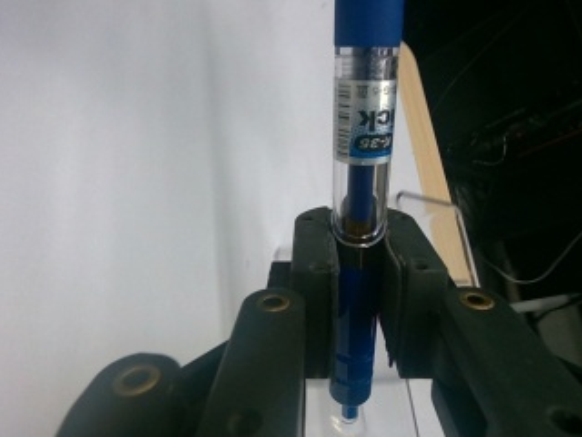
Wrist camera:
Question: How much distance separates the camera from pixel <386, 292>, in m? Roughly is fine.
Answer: Roughly 0.09 meters

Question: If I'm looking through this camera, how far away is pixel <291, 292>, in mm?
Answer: Roughly 74 millimeters

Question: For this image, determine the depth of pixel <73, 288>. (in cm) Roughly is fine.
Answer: Roughly 18 centimeters

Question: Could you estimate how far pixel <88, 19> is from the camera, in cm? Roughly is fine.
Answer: Roughly 23 centimeters

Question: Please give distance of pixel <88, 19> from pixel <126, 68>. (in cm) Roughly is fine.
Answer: Roughly 3 centimeters

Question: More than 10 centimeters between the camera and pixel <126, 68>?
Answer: Yes

